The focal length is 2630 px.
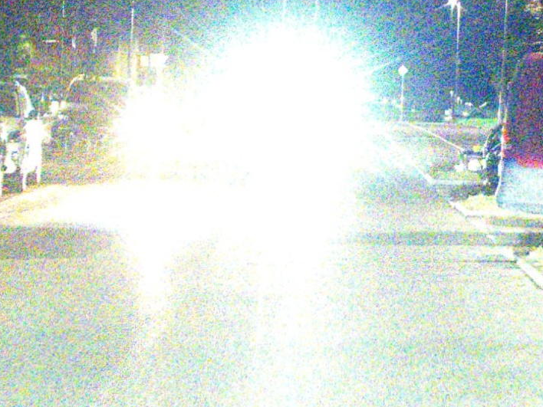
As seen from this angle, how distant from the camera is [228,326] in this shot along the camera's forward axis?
16.5 metres

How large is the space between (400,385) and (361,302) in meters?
5.03

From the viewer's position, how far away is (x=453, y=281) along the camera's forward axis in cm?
2004

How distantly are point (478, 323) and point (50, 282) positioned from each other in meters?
4.42

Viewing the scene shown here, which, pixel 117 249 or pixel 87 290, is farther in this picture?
pixel 117 249

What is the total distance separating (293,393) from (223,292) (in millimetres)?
6176

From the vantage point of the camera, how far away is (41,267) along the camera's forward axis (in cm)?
2146

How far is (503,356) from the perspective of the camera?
14.7m

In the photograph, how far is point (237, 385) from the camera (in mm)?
13314

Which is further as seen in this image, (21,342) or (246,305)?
(246,305)

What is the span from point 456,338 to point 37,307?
3.26 metres

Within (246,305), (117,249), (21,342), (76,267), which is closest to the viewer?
(21,342)

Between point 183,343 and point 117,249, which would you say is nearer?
point 183,343

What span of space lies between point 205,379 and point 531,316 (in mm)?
4051

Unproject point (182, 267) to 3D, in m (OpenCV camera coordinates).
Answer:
(-0.74, 0.53, 21.73)

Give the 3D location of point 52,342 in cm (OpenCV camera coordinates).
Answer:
(-128, 81, 1542)

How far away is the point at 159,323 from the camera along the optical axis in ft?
54.7

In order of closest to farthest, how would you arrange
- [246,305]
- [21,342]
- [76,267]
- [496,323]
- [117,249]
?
[21,342] → [496,323] → [246,305] → [76,267] → [117,249]

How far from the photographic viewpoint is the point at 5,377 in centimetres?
1356

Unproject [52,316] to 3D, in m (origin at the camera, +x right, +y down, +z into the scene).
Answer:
(-1.41, 0.73, 17.02)

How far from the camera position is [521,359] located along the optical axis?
571 inches

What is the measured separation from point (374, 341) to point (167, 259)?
724 cm

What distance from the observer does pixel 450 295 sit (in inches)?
738
